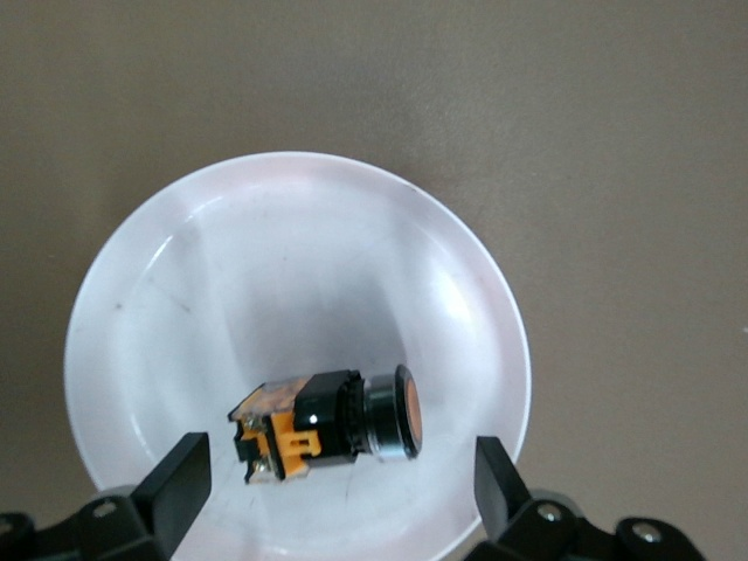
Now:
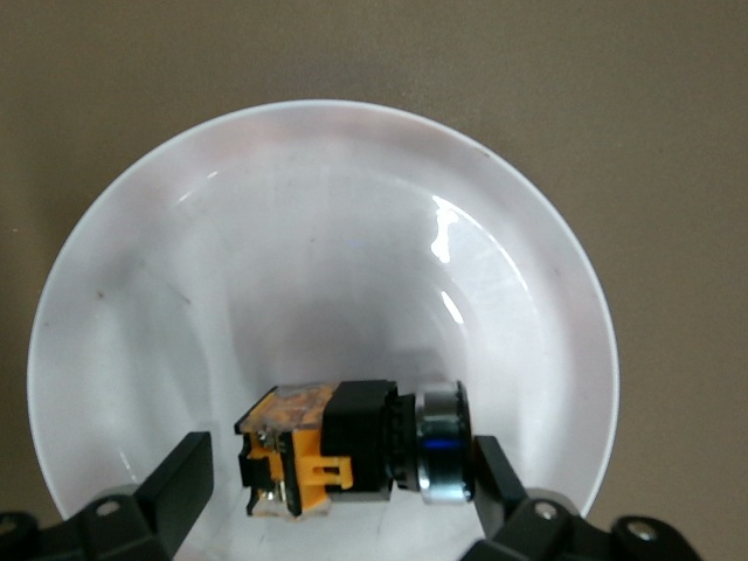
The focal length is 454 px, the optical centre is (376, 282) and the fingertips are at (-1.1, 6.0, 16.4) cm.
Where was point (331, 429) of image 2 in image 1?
[301, 410]
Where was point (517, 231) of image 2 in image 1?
[448, 248]
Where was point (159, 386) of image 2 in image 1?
[169, 380]
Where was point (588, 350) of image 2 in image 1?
[509, 343]
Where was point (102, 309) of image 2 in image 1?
[120, 317]
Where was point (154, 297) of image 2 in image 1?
[161, 307]
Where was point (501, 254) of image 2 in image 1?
[438, 266]
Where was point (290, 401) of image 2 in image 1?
[273, 393]
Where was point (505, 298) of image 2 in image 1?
[443, 301]
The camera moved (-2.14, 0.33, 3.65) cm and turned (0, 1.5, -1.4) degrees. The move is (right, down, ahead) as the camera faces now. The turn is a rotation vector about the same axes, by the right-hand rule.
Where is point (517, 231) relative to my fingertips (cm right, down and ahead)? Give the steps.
Match in image 1: (448, 248)
Lens distortion: small
Corrected for the turn = (448, 248) rotated by (0, -1.5, 1.4) degrees = (437, 250)
Disparity in x = 437 - 517 = -80 px
Pixels from centre = 437 - 376 = 61 px
Depth = (focal length * move right - pixels from centre * move ahead) / disparity = (454 * (-2.14) - 61 * 3.65) / (-80) = (-971.56 - 222.65) / (-80) = -1194.21 / (-80) = 14.9 cm
Right of the camera = (x - centre x) * depth / focal length = (517 - 376) * 14.9 / 454 = 4.6 cm
Down from the camera = (y - centre y) * depth / focal length = (231 - 282) * 14.9 / 454 = -1.7 cm
Offset = (right, down, depth) - fingertips = (4.6, -1.7, 14.9) - (-1.1, 6.0, 16.4) = (5.7, -7.7, -1.5) cm
Between the fingers? no
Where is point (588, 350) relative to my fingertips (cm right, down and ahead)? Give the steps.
Match in image 1: (509, 343)
Lens distortion: small
Corrected for the turn = (509, 343) rotated by (0, -1.5, 1.4) degrees = (495, 346)
Disparity in x = 495 - 588 = -93 px
Pixels from centre = 495 - 376 = 119 px
Depth = (focal length * move right - pixels from centre * move ahead) / disparity = (454 * (-2.14) - 119 * 3.65) / (-93) = (-971.56 - 434.35) / (-93) = -1405.91 / (-93) = 15.1 cm
Right of the camera = (x - centre x) * depth / focal length = (588 - 376) * 15.1 / 454 = 7.1 cm
Down from the camera = (y - centre y) * depth / focal length = (350 - 282) * 15.1 / 454 = 2.3 cm
Offset = (right, down, depth) - fingertips = (7.1, 2.3, 15.1) - (-1.1, 6.0, 16.4) = (8.2, -3.7, -1.3) cm
Between the fingers? no
